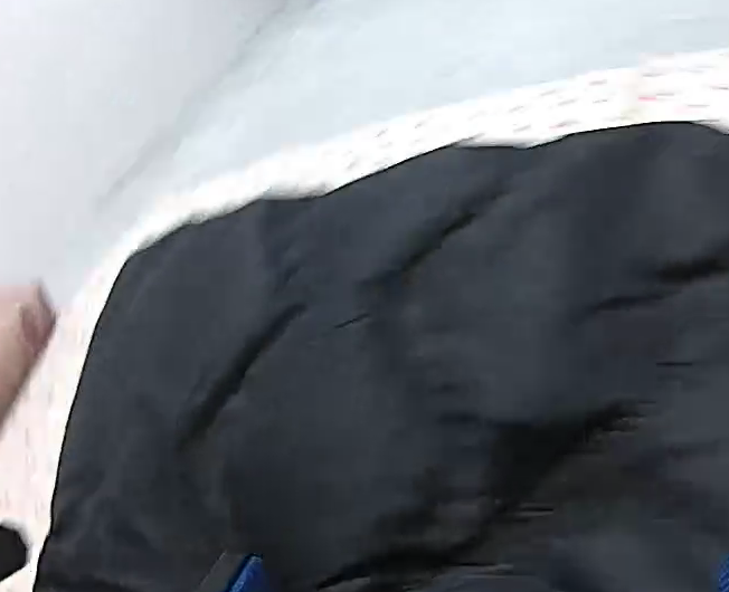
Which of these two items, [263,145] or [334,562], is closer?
[334,562]

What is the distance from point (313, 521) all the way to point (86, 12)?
1.658 metres

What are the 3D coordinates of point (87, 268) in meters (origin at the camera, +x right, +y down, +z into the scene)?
(-0.324, -0.037, 0.762)

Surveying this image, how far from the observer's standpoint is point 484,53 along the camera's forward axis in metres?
0.620

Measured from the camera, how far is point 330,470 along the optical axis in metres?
0.198

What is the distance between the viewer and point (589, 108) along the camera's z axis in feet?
1.480

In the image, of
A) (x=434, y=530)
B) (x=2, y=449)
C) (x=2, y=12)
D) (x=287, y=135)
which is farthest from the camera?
(x=2, y=12)

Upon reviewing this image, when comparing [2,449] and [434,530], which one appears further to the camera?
[2,449]

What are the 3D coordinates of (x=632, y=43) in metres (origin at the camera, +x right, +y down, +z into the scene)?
(0.205, -0.209, 0.502)

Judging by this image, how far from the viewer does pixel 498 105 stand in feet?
1.701

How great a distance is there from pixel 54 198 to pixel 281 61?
735mm

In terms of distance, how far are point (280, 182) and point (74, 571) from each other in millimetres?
443

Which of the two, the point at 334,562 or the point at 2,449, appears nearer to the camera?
the point at 334,562

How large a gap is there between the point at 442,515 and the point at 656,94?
359mm

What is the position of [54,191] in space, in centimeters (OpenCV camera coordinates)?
(-70.5, -24.3, 144.1)

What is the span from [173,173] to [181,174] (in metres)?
0.034

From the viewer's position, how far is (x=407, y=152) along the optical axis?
53.3 cm

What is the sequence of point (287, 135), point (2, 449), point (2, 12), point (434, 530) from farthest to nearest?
point (2, 12) > point (287, 135) > point (2, 449) > point (434, 530)

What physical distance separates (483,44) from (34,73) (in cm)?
120.8

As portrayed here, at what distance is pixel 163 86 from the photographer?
1.654 m

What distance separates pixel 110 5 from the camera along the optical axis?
1.546 metres

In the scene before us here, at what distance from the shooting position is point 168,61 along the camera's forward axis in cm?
166.2

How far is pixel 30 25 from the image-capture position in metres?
1.401
